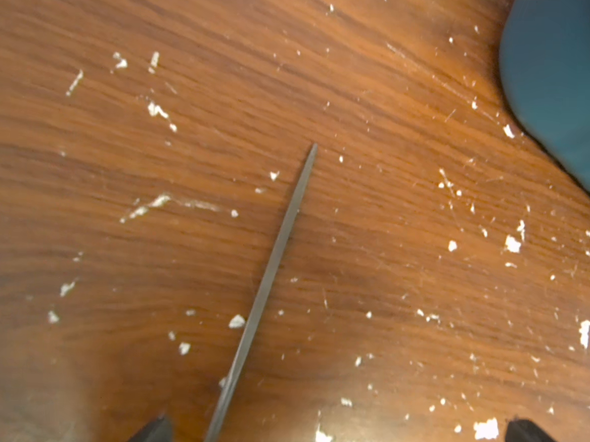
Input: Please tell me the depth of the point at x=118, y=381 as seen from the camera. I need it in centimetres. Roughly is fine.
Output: 11 centimetres
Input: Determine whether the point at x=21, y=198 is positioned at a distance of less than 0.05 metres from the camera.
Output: no
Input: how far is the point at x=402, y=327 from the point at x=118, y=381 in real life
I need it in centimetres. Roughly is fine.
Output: 11 centimetres
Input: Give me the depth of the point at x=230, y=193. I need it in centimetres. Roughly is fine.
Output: 13 centimetres
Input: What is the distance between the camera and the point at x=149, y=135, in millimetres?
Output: 127 millimetres
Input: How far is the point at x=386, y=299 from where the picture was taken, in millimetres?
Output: 142 millimetres
